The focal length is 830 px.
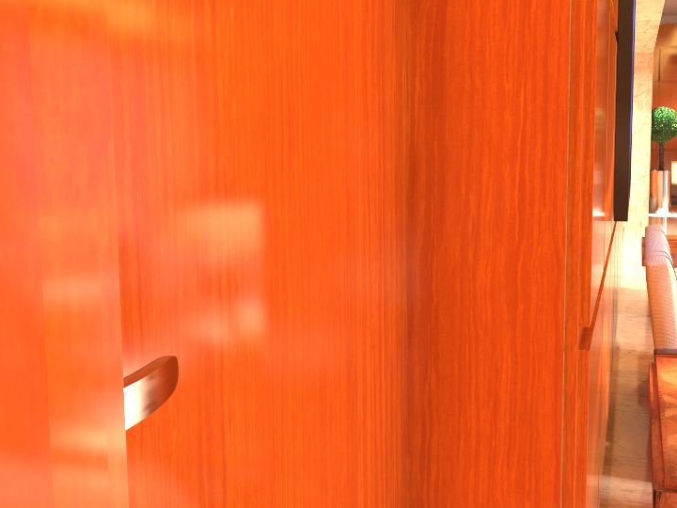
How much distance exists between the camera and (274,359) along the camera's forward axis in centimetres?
112

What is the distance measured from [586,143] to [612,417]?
10.0 feet

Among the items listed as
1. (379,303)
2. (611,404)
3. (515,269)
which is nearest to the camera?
(379,303)

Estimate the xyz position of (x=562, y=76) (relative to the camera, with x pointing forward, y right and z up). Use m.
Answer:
(1.59, 0.43, 0.34)

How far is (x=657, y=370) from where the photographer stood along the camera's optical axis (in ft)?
10.1

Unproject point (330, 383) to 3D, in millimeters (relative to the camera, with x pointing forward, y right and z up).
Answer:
(1328, -12, -204)

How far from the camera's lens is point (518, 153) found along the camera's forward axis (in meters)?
1.64

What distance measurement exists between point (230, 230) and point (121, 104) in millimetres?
250

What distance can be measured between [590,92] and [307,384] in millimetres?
861

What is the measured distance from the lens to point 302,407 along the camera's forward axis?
4.00ft

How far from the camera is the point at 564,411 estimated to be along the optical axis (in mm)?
1705

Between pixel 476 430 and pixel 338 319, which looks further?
pixel 476 430

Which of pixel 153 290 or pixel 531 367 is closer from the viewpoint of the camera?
pixel 153 290

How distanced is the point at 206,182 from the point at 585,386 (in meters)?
1.10

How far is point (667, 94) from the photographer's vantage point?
62.6 ft

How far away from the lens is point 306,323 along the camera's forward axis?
4.01ft

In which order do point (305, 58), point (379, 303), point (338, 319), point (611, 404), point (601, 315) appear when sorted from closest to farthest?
point (305, 58)
point (338, 319)
point (379, 303)
point (601, 315)
point (611, 404)

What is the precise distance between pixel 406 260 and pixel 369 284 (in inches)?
10.2

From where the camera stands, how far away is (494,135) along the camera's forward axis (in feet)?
5.40

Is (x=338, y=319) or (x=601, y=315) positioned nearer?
(x=338, y=319)

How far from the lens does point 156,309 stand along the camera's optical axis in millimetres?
841

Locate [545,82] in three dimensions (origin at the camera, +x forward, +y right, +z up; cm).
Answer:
(160, 40, 33)

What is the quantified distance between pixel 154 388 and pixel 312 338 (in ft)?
1.98
